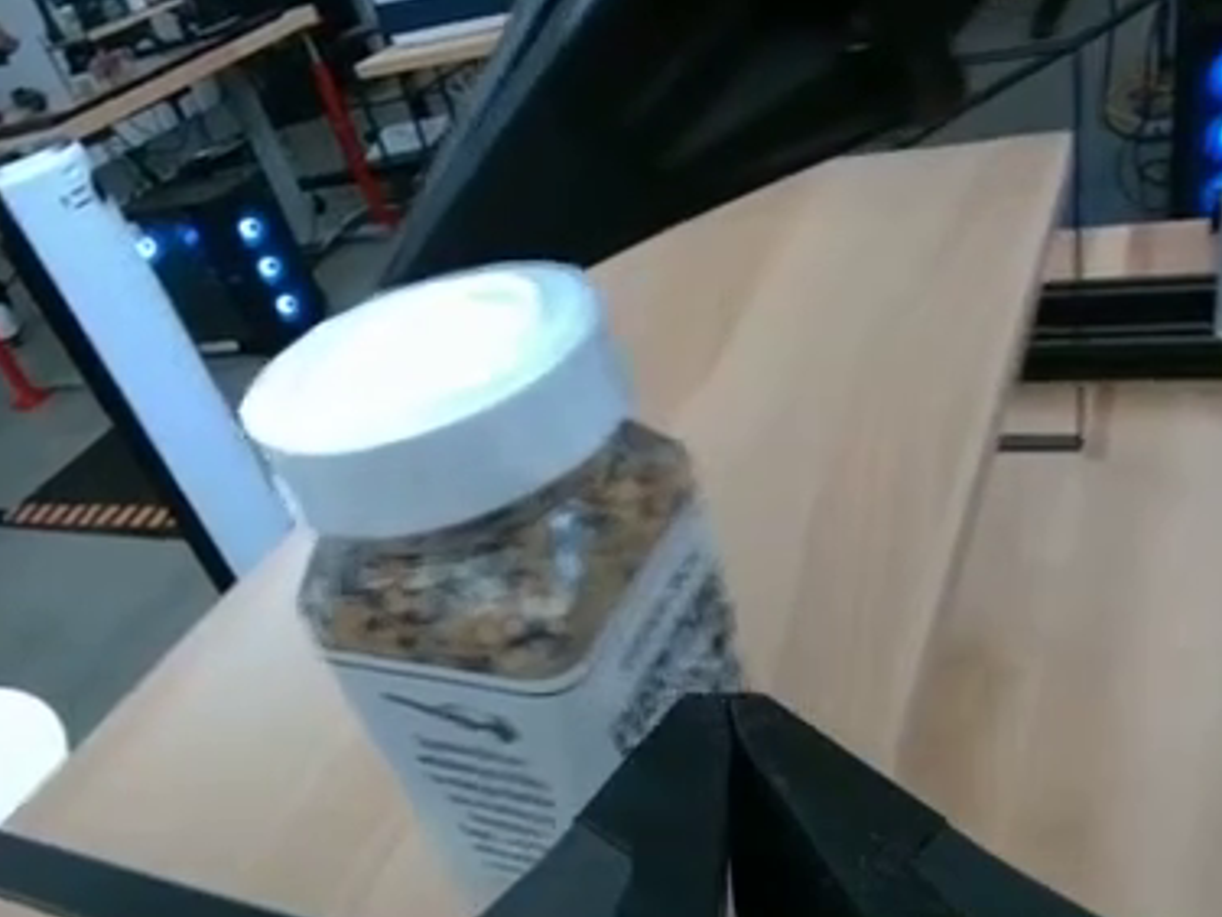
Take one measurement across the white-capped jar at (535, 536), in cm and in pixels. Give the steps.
Physical size ≈ 5.2 cm
Edges: (325, 655), (684, 452)
Apparent size = sqrt((684 - 325)^2 + (655 - 452)^2) = 412 px
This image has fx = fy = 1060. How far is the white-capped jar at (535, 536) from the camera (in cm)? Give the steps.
Distance = focal length * physical size / apparent size = 1060 * 5.2 / 412 = 13.4 cm
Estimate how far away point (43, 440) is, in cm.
328.5
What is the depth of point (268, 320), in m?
3.376
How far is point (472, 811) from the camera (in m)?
0.142
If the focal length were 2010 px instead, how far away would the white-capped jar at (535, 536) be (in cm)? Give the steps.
Distance = focal length * physical size / apparent size = 2010 * 5.2 / 412 = 25.4 cm
